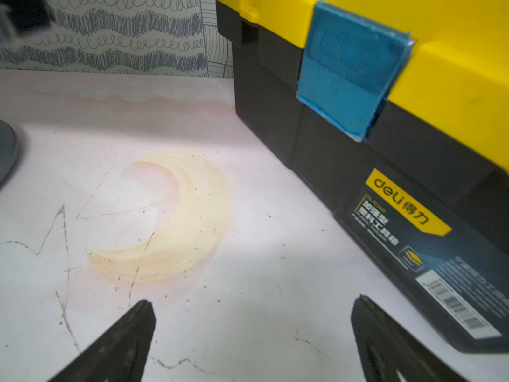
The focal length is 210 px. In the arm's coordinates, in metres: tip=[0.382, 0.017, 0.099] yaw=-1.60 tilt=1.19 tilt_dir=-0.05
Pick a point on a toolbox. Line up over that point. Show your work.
Toolbox: pixel (477, 83)
Where the gripper would land: (245, 341)
Gap right in the image ≈ 0.087 m
Gap up in the image ≈ 0.062 m
Image right, in the arm's axes = (cos(yaw), sin(yaw)) = (cos(-1.60), sin(-1.60)) = (-0.029, -1.000)
Image up, in the arm's axes = (-sin(yaw), cos(yaw)) = (1.000, -0.029)
Move = gap right · image right + gap up · image up = 0.087 · (-0.029, -1.000) + 0.062 · (1.000, -0.029) = (0.059, -0.089) m
Goal = tip + move = (0.382, 0.017) + (0.059, -0.089) = (0.441, -0.072) m
Distance to move = √(0.059² + (-0.089)²) = 0.107 m
Lined up before the move (within 0.02 m)? 0.107 ≥ 0.02, so no
